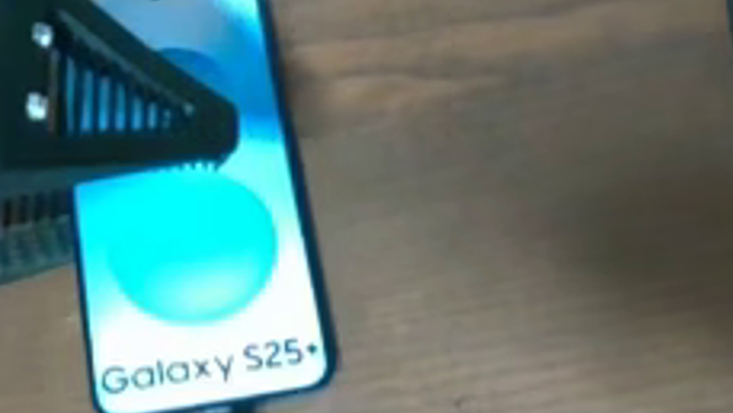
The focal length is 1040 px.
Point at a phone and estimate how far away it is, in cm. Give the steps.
Pixel: (203, 299)
Edges: (77, 214), (302, 179)
Apparent size = sqrt((302 - 77)^2 + (214 - 179)^2) = 228 px
Actual size ≈ 7.5 cm
Depth = focal length * actual size / apparent size = 1040 * 7.5 / 228 = 34.2 cm
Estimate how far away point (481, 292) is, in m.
0.326
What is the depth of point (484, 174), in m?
0.337
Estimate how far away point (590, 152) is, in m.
0.330
